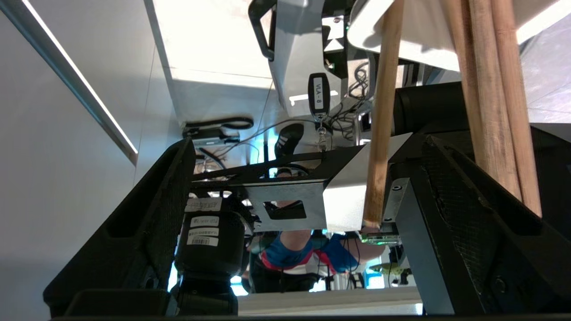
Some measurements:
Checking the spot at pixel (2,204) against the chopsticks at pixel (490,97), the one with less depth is the chopsticks at pixel (490,97).
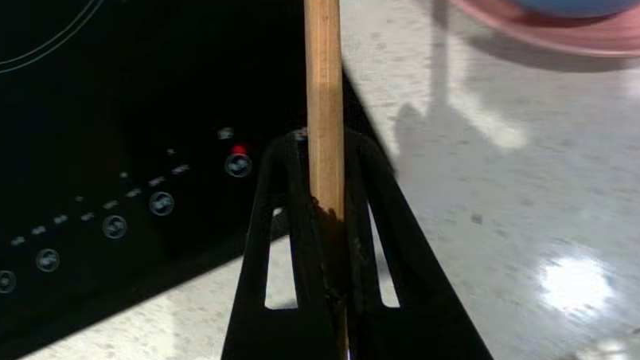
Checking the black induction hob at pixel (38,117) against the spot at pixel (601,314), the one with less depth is the spot at pixel (601,314).
